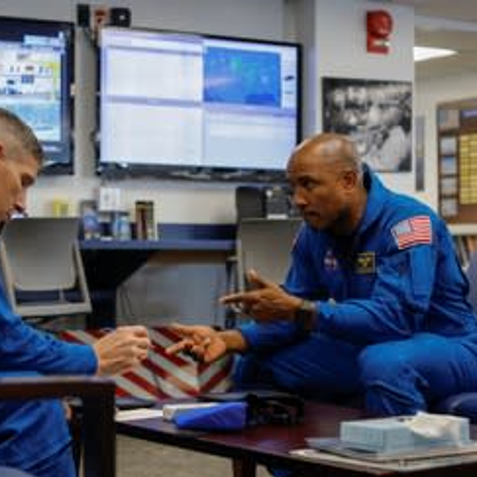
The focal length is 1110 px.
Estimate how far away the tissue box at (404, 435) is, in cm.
200.0
